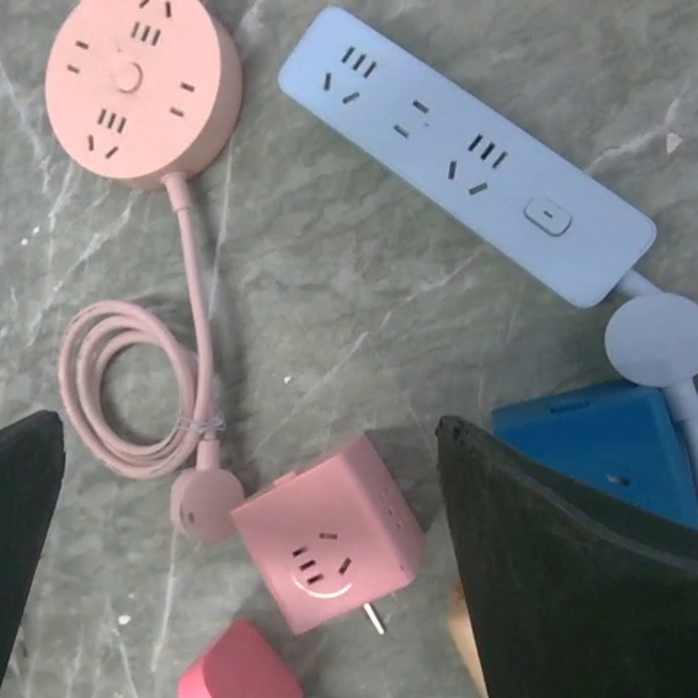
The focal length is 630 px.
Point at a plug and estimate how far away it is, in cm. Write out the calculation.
Pixel: (326, 527)
Endpoints: (297, 471), (369, 604)
Apparent span = √((369 - 297)² + (604 - 471)²) = 151 px
Physical span ≈ 6.1 cm
Depth = focal length × physical span / apparent span = 630 × 6.1 / 151 = 25.5 cm
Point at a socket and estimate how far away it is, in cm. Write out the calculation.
Pixel: (548, 217)
Endpoints: (300, 43), (625, 271)
Apparent span = √((625 - 300)² + (271 - 43)²) = 397 px
Physical span ≈ 17.2 cm
Depth = focal length × physical span / apparent span = 630 × 17.2 / 397 = 27.3 cm
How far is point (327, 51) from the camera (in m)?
0.284
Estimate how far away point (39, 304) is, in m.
0.371
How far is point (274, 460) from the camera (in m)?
0.328
